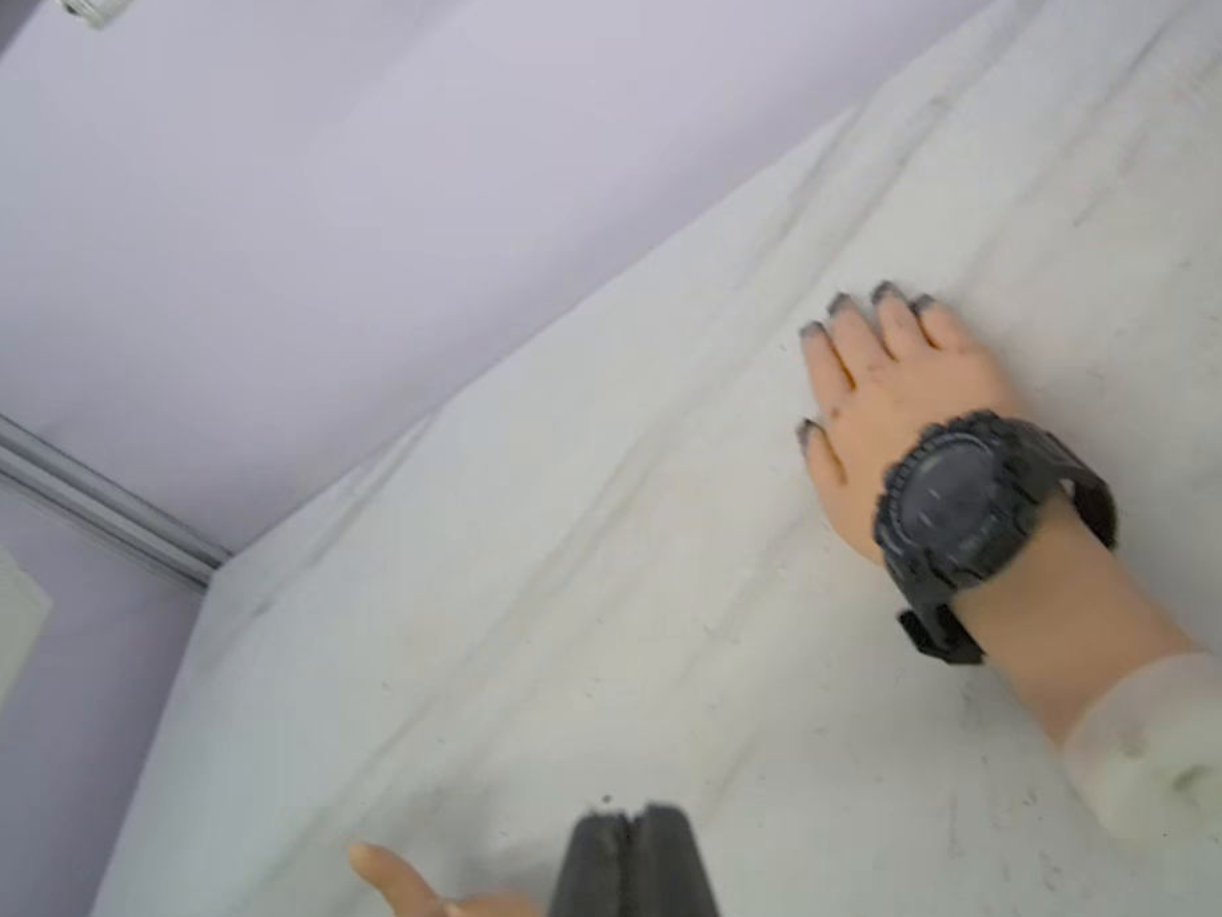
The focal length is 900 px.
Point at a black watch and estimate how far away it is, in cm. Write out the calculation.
Location: (962, 515)
Edge pixels: (900, 590), (1065, 449)
Size in the image = √((1065 − 900)² + (590 − 449)²) = 217 px
True size ≈ 6.5 cm
Depth = focal length × true size / size in the image = 900 × 6.5 / 217 = 27.0 cm
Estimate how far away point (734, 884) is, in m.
0.318
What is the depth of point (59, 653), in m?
0.724
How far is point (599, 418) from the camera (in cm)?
54.6
